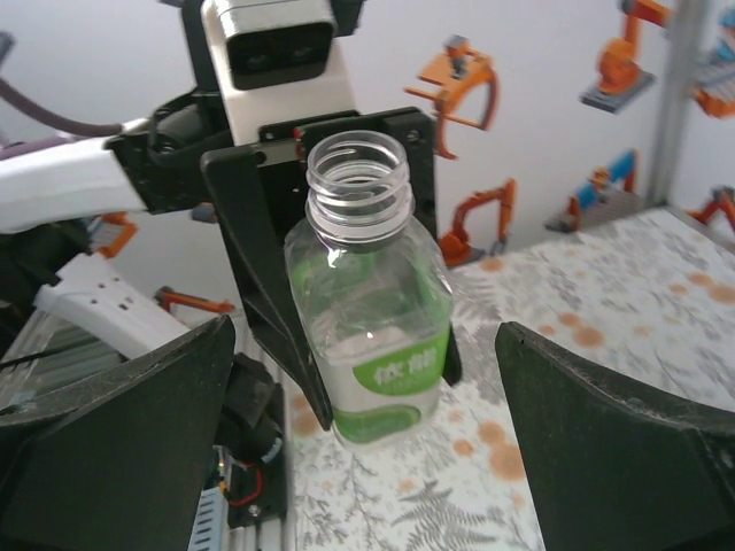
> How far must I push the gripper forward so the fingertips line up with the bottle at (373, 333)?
about 0.005 m
